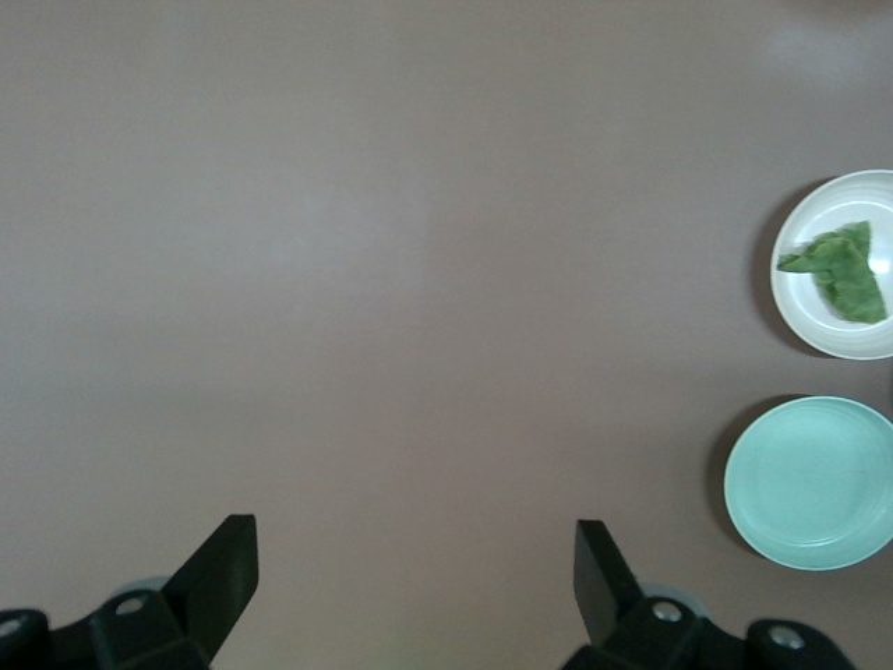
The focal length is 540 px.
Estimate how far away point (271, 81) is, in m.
0.621
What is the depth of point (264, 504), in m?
0.677
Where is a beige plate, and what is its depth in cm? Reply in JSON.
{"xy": [805, 303], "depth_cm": 58.5}
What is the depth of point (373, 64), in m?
0.609
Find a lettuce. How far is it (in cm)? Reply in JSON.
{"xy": [843, 270], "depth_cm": 57.1}
